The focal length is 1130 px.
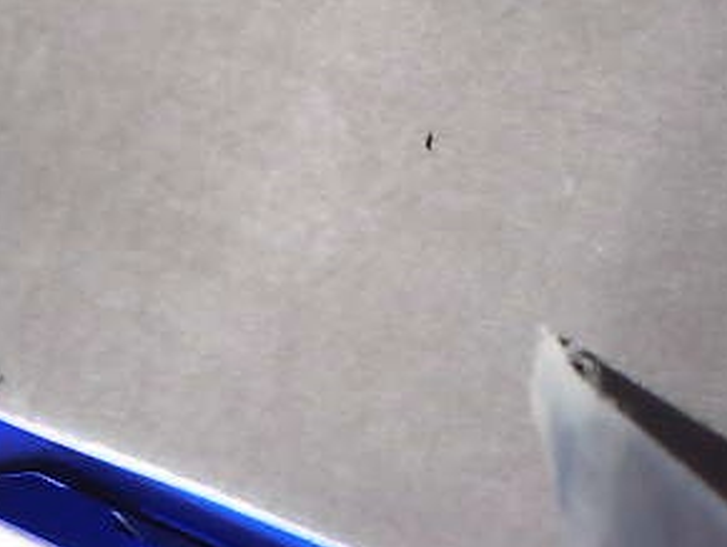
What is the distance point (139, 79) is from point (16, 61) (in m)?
0.046

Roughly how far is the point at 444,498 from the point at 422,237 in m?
0.079

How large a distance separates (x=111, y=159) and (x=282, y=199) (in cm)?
6.1

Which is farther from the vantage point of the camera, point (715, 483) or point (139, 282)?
point (139, 282)

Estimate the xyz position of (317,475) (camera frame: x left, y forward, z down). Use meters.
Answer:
(0.014, 0.347, 0.060)

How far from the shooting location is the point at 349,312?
0.359 metres

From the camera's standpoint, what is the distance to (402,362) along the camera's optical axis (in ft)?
1.160

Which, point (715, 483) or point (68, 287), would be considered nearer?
point (715, 483)

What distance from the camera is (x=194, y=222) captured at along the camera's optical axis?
370mm

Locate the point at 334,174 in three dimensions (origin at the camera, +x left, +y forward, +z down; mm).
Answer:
(9, 370, -32)

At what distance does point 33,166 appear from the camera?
0.379m

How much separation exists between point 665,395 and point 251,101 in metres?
0.160

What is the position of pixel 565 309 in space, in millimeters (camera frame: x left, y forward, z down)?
(-61, 354, 11)

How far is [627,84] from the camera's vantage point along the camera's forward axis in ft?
1.212

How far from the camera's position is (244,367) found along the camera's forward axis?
1.170 feet

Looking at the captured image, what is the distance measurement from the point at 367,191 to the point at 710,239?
0.106 metres

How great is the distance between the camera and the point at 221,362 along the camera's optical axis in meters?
0.358

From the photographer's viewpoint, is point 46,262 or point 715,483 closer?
point 715,483

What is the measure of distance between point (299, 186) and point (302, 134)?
1.9 cm

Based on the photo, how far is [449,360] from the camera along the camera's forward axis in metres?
0.353

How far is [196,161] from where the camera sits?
37.5 cm
